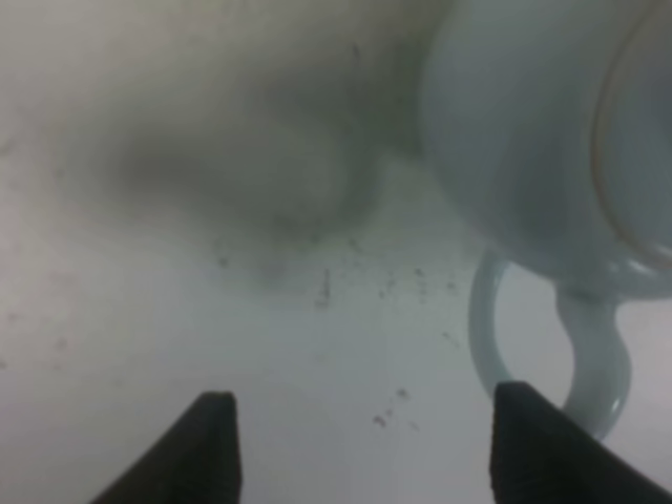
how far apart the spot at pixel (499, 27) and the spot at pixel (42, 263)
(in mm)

121 mm

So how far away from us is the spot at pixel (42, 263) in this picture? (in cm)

15.1 cm

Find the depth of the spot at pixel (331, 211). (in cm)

16.4 cm

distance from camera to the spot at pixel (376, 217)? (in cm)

16.7 cm

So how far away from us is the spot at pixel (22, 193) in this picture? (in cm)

14.6 cm

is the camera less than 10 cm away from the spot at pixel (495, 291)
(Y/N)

N

